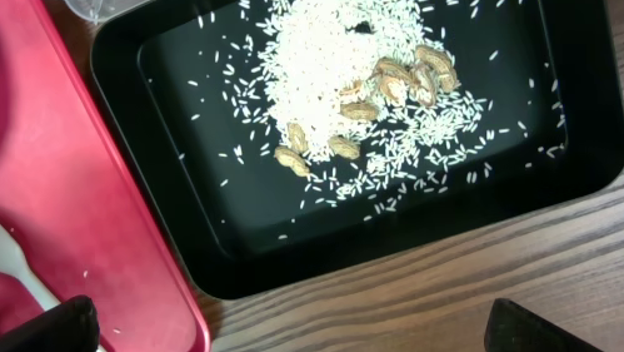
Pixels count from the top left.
point 525,115 camera range (m) ... 0.263
lens-to-point 55,143 distance (m) ... 0.276
depth of point 196,307 (m) ... 0.296
